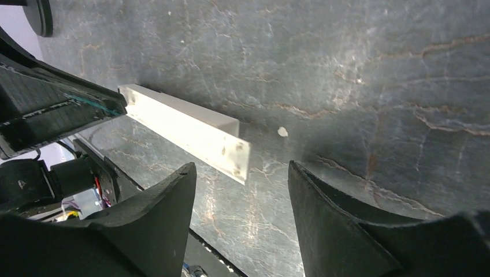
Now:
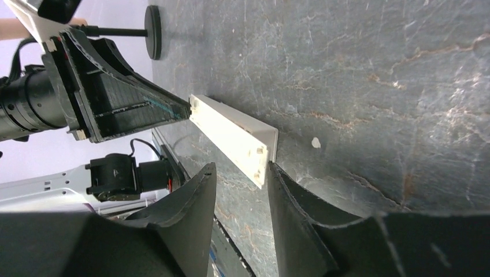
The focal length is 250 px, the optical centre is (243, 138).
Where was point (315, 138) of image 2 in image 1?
[282, 128]
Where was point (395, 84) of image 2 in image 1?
[359, 81]
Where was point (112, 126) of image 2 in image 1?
[25, 135]
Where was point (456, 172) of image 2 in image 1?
[409, 151]
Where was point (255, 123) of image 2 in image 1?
[214, 115]
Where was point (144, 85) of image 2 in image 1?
[62, 79]
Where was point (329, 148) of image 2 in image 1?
[297, 136]
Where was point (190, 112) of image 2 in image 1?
[125, 106]
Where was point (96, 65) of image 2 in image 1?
out of view
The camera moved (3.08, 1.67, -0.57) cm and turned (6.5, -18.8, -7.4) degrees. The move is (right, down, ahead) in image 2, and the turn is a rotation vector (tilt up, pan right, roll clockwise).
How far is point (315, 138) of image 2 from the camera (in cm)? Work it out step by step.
In image 1: (282, 128)
Lens distortion: small
With the camera's turn undone = (282, 128) rotated by (-6.5, 18.8, 7.4) degrees = (373, 169)
Disparity in x = 373 - 315 = 58 px
Pixels from centre = 373 - 243 = 130 px
Depth = (focal length × move right - pixels from centre × move ahead) / disparity = (250 × 3.08 - 130 × (-0.57)) / 58 = (770 - (-74.1)) / 58 = 844.1 / 58 = 14.6 cm
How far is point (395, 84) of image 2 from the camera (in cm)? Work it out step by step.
In image 1: (359, 81)
Lens distortion: small
With the camera's turn undone = (359, 81) rotated by (-6.5, 18.8, 7.4) degrees = (485, 125)
Disparity in x = 485 - 395 = 90 px
Pixels from centre = 485 - 243 = 242 px
Depth = (focal length × move right - pixels from centre × move ahead) / disparity = (250 × 3.08 - 242 × (-0.57)) / 90 = (770 - (-137.94)) / 90 = 907.94 / 90 = 10.1 cm
